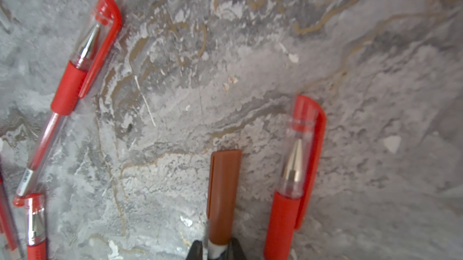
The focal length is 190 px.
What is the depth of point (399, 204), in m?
0.073
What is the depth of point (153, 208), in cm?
11.0
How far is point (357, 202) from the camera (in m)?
0.077
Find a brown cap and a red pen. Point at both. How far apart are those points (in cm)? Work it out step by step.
Brown cap: pixel (223, 177), depth: about 8.7 cm
Red pen: pixel (97, 36), depth: about 9.6 cm
Gap in the image plane: about 9.0 cm
Depth gap = 9.6 - 8.7 = 0.9 cm
Total distance = sqrt(gap in the image plane^2 + depth gap^2) = sqrt(9.0^2 + 0.9^2) = 9.0 cm
